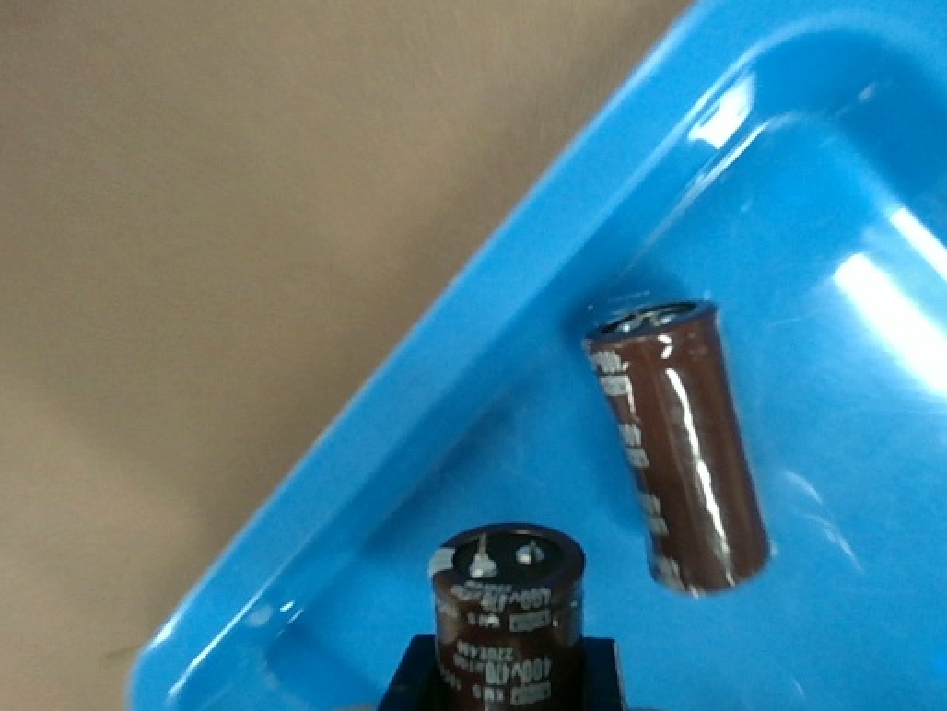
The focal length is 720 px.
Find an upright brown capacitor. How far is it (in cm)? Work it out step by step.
Location: (507, 656)
Opposite edges: (437, 658), (581, 658)
Apparent span = 581 - 437 = 144 px
Actual span ~ 2.7 cm
Depth = focal length * actual span / apparent span = 720 * 2.7 / 144 = 13.5 cm
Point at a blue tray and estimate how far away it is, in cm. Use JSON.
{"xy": [330, 536], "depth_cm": 16.6}
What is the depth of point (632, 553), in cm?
18.8
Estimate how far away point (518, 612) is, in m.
0.125
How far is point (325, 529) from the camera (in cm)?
15.9
